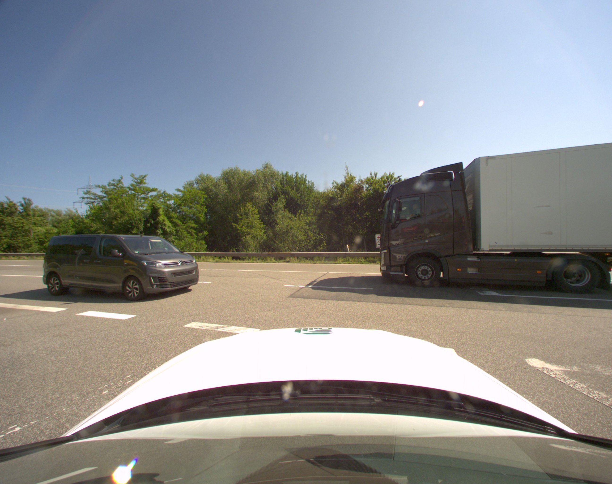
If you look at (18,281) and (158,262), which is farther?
(18,281)

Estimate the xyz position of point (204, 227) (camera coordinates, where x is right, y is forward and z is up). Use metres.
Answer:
(-17.85, 38.68, 2.22)

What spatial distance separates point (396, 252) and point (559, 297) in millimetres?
4040

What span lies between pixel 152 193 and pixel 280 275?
116 ft

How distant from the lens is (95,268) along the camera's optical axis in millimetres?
6710

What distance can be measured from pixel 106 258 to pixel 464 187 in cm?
1171

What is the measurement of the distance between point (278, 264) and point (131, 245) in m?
8.28

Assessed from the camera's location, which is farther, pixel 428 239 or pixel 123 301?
pixel 428 239

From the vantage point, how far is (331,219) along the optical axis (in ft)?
67.7

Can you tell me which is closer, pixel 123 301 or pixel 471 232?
pixel 123 301

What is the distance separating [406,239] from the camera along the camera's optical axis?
24.9 ft

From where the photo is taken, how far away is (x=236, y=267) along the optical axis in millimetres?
14176

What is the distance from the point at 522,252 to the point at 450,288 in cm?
296

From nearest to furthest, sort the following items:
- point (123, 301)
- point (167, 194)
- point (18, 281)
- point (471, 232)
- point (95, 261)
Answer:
point (123, 301) → point (95, 261) → point (471, 232) → point (18, 281) → point (167, 194)

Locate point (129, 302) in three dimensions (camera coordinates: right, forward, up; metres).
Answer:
(-4.79, 6.08, -1.62)

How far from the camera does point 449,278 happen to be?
7.24 metres

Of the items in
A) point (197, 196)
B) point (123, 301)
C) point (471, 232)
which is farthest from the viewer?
point (197, 196)

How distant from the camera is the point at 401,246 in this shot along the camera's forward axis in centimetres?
763

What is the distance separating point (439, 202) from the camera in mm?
7332

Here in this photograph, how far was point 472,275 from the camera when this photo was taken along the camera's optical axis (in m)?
7.02

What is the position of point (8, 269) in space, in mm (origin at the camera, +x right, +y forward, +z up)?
(-20763, 15760, -1958)

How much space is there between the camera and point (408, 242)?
7.53 meters

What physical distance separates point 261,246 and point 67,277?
20445 mm
